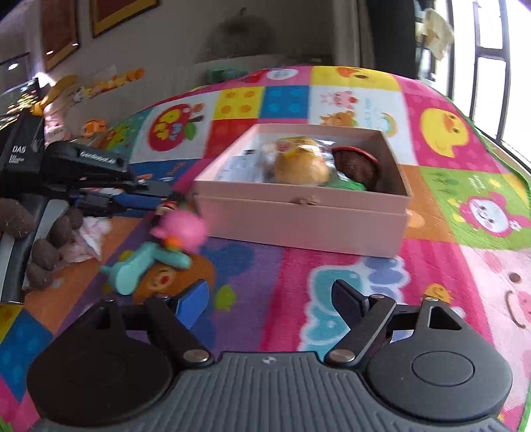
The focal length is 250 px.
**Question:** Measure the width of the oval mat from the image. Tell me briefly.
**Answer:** This image doesn't seem to have an oval mat in it.

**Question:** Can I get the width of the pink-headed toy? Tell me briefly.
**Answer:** The pink-headed toy has a width of 48mm.

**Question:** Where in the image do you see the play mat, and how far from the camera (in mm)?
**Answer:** (332, 266), 218mm

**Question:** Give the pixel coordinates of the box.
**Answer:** (298, 212)

